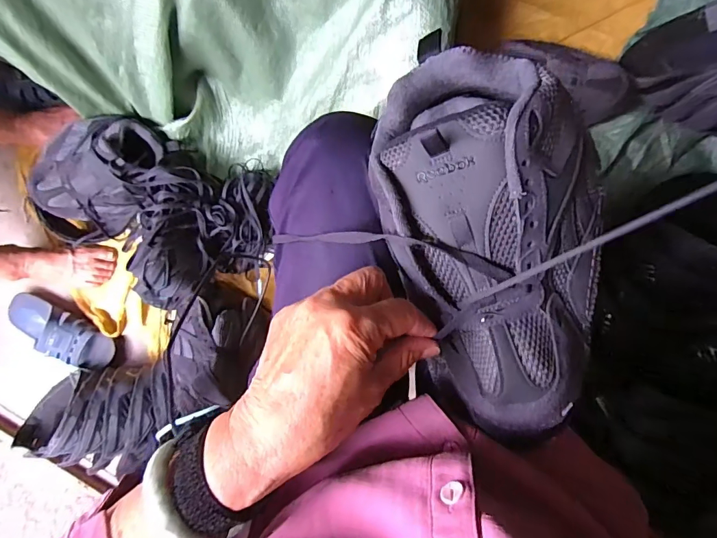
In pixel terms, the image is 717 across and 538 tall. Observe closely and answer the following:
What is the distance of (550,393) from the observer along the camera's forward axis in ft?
0.845

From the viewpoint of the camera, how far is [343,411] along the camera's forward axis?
225mm

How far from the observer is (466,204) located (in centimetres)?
24.7

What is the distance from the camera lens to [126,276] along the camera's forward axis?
2.748 feet

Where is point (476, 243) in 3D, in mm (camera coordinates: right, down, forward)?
(72, -15, 255)

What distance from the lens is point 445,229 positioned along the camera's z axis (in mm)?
254

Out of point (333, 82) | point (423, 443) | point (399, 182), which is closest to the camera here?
point (399, 182)

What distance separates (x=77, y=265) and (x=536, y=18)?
0.962 metres

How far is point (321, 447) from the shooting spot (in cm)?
22.1

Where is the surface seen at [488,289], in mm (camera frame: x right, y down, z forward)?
(81, 13, 261)

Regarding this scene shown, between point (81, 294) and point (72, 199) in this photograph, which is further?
point (81, 294)

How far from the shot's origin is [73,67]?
0.626 m

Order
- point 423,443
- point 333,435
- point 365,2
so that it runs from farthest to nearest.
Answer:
1. point 365,2
2. point 423,443
3. point 333,435

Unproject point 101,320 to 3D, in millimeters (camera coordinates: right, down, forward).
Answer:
(-509, 103, 828)

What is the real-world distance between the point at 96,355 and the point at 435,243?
0.812m

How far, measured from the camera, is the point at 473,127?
0.767 ft

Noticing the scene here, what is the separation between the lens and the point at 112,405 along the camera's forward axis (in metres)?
0.709

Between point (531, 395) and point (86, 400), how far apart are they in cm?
74.7

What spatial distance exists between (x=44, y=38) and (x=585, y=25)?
845mm

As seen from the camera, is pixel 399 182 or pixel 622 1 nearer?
pixel 399 182

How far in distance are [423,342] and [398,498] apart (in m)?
0.092

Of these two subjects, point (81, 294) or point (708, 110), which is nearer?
point (708, 110)

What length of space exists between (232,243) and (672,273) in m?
0.692
